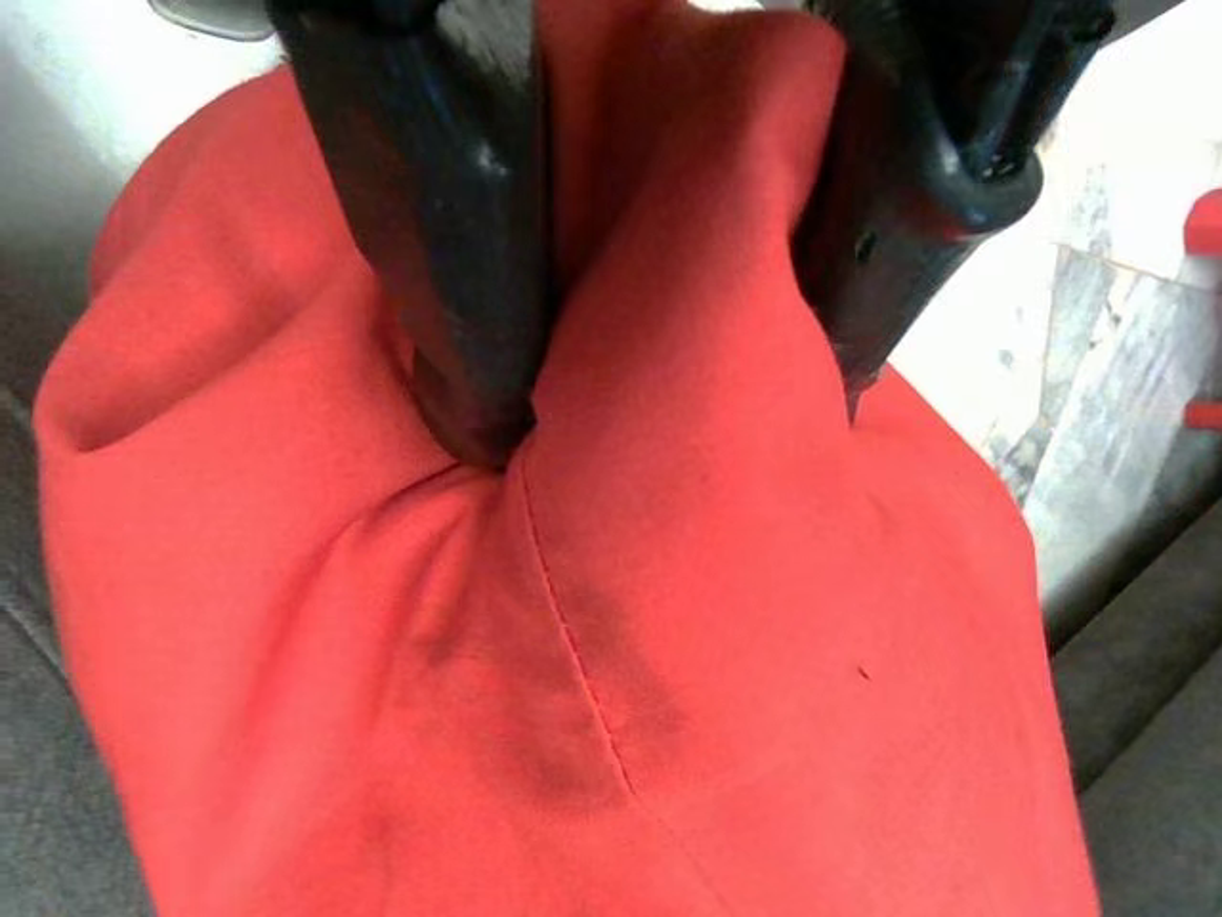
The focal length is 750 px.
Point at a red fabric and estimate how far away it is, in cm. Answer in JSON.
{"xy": [711, 660], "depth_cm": 7.0}
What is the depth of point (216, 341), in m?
0.093
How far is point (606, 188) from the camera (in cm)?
6.2
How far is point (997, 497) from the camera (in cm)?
14.4
